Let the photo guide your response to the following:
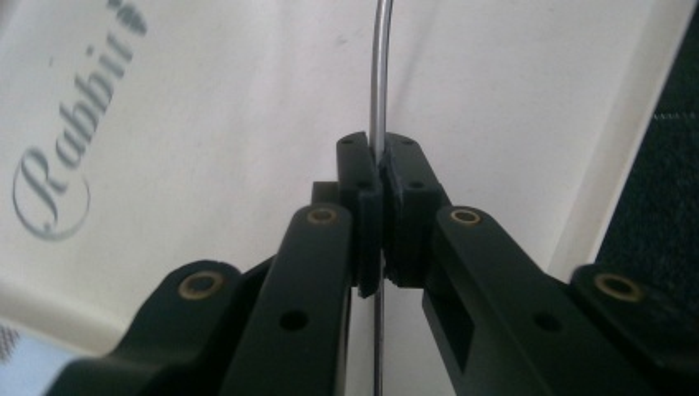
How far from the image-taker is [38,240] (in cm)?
14.1

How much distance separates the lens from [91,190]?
0.143m

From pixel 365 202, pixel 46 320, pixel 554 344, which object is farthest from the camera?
pixel 46 320

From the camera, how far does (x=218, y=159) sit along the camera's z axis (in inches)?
5.82

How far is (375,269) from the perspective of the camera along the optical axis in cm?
9.2

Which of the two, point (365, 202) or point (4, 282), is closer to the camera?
point (365, 202)

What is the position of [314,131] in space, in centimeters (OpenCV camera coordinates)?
(-1.5, -2.8, 15.2)

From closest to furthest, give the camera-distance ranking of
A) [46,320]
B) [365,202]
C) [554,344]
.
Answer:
[554,344] < [365,202] < [46,320]

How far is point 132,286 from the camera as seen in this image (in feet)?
0.471

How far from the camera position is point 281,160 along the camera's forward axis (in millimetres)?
150

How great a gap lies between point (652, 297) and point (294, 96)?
5.20 inches

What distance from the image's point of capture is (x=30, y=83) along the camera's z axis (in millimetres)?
142

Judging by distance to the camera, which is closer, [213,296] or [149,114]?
[213,296]

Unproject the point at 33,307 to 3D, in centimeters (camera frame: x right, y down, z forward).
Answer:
(-12.2, 4.2, 13.8)

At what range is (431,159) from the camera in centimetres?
15.5

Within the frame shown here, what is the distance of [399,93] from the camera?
0.155 metres

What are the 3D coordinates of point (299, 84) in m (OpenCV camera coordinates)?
(-0.021, -0.048, 0.152)

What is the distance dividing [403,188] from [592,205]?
11.7cm

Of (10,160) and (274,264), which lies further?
(10,160)

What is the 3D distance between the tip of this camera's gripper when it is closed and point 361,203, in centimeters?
2.2

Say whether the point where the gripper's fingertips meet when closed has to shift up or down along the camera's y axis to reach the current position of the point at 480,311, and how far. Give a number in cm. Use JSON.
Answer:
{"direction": "down", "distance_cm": 2.4}

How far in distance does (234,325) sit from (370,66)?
0.125 m

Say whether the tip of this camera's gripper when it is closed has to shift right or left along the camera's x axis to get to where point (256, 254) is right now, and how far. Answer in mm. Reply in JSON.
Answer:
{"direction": "left", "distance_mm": 43}

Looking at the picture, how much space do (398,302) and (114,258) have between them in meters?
0.117

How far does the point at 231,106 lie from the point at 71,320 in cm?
10.5

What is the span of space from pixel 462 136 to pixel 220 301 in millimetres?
128

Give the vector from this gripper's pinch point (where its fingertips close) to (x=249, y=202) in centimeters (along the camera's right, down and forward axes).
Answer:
(-4.6, 0.6, 4.1)
